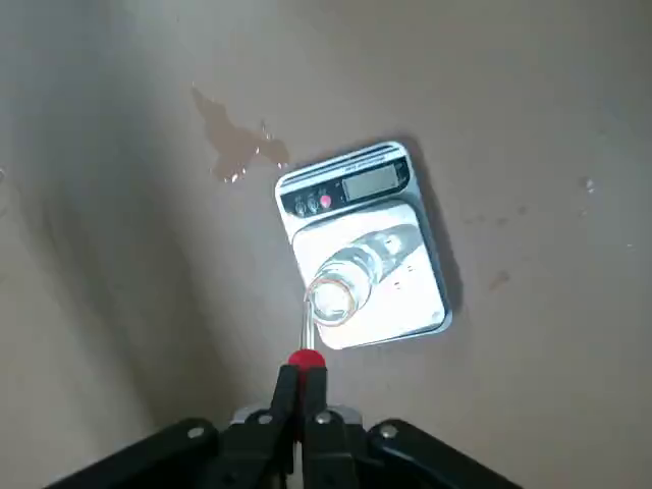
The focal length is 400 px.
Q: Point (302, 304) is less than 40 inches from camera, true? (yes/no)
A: Yes
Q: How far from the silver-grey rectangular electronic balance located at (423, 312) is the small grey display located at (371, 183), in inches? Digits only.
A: 5.6
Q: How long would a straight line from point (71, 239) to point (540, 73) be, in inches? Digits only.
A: 23.7
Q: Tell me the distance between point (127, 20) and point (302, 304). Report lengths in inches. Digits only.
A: 15.2
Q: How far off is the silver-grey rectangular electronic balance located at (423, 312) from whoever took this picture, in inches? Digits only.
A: 15.9
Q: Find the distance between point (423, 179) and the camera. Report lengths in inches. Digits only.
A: 16.0
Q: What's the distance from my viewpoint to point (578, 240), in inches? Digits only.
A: 15.0
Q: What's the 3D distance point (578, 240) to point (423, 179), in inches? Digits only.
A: 6.3
